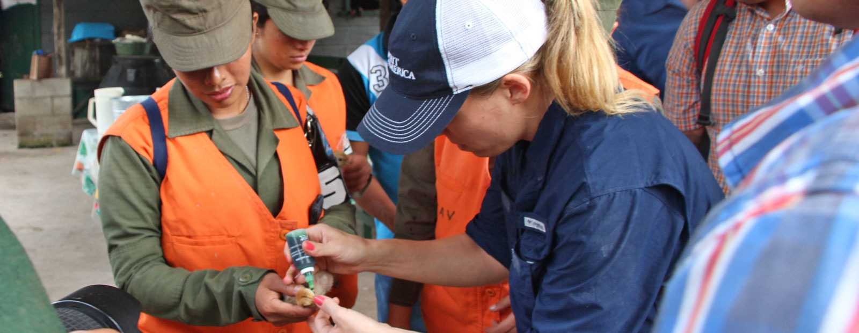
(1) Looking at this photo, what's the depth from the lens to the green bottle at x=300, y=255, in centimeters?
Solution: Around 156.8 centimeters
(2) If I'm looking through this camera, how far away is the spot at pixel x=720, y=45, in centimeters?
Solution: Around 216.0 centimeters
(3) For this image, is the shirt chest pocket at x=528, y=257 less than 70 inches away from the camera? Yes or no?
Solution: Yes
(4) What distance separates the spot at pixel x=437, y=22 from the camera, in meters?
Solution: Around 1.240 meters
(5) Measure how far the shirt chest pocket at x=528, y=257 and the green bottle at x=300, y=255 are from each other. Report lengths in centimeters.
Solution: Around 44.7 centimeters
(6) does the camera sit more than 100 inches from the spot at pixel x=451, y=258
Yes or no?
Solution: No
